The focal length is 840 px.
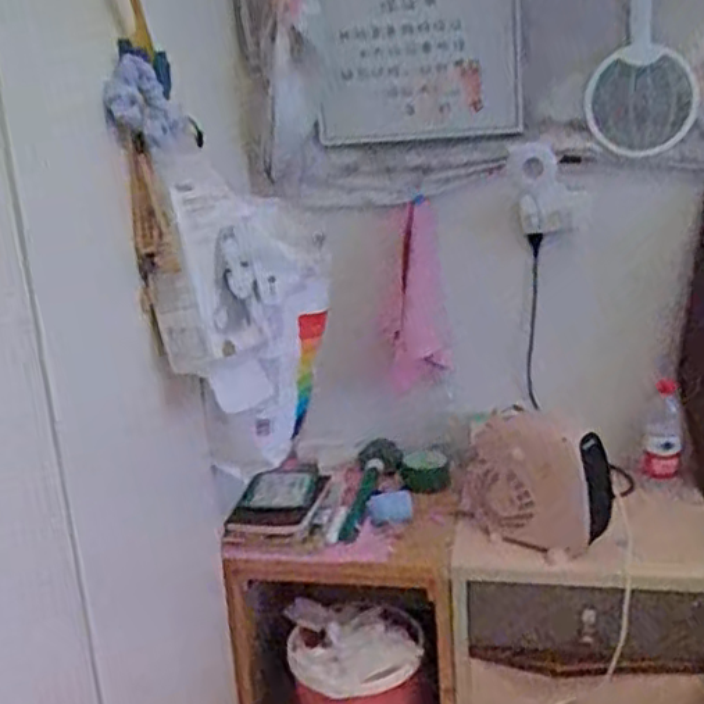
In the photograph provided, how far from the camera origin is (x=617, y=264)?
1656 millimetres

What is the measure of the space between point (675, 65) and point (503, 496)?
82.4 centimetres

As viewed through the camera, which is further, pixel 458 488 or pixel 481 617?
pixel 458 488

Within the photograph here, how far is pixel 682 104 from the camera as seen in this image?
4.939 ft

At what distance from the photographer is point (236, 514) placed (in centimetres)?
163.2

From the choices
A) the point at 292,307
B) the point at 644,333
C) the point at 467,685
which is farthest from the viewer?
the point at 644,333

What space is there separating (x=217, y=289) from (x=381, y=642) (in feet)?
2.45

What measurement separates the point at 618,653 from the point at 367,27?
118.3cm

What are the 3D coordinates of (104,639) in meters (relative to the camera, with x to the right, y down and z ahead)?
(-0.470, 0.547, 1.635)

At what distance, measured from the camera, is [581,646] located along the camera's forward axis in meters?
1.42

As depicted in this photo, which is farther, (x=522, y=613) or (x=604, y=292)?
(x=604, y=292)

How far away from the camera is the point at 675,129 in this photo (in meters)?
1.52

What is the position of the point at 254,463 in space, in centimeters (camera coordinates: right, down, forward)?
(-16.7, 19.1, 146.4)

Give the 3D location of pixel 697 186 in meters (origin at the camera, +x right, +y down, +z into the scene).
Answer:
(0.655, -0.313, 1.569)

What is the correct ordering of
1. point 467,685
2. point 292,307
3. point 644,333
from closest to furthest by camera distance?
point 292,307
point 467,685
point 644,333

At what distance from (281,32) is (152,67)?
43.2cm

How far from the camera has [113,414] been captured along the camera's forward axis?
126.0cm

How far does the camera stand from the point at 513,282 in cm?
170.9

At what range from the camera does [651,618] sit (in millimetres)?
1383

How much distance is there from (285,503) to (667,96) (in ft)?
3.38

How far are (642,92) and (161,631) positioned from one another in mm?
1375

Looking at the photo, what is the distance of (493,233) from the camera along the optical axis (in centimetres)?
167.2

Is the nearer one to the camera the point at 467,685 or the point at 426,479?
the point at 467,685
